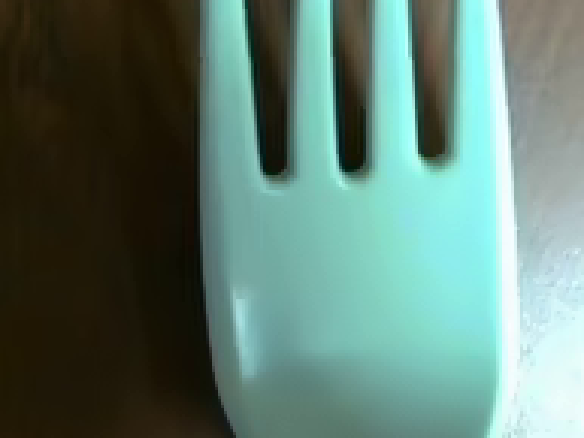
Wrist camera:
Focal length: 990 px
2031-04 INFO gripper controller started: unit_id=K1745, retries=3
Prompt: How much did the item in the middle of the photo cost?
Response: The photo can't show what it cost, so I can't tell.

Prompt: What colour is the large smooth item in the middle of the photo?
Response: It is a pale mint green.

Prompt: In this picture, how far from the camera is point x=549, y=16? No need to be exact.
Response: About 8 cm.

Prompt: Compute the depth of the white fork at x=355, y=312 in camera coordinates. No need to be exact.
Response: About 8 cm.

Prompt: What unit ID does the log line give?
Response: The unit ID in the log line is K1745.

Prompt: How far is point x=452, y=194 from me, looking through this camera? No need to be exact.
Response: About 8 cm.

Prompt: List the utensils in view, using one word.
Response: Fork

